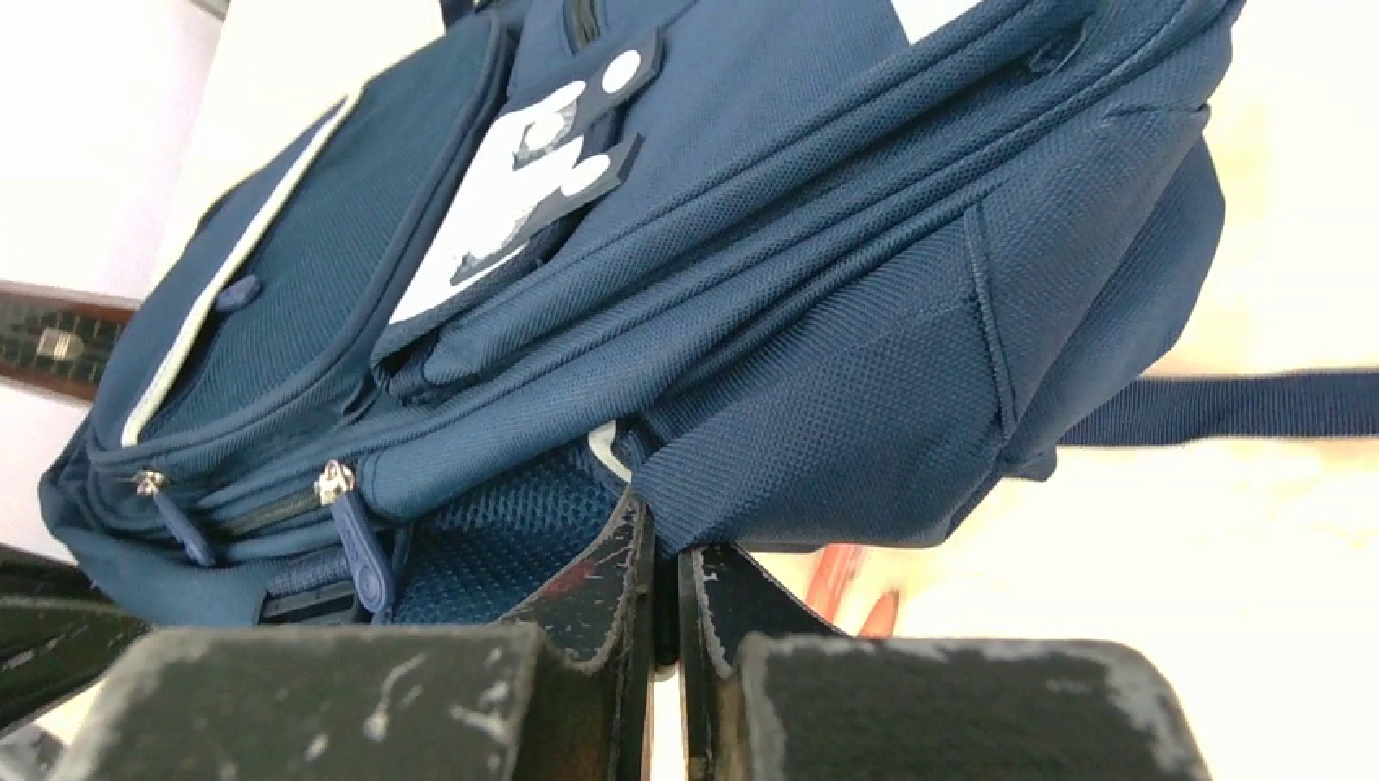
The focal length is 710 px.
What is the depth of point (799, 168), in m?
0.14
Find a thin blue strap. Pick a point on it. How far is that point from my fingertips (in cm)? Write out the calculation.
Where the fingertips would meet: at (671, 492), depth ~ 14.9 cm
Thin blue strap: at (1309, 405), depth ~ 22.0 cm
Forward = object depth - fingertip depth = 22.0 - 14.9 = 7.1 cm
Right of the fingertips ~ 20.1 cm
Down from the fingertips ~ -1.7 cm
Distance = sqrt(forward**2 + right**2 + down**2) = sqrt(7.1**2 + 20.1**2 + (-1.7)**2) = 21.4 cm
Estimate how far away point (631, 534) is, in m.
0.11
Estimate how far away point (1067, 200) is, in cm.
12.0
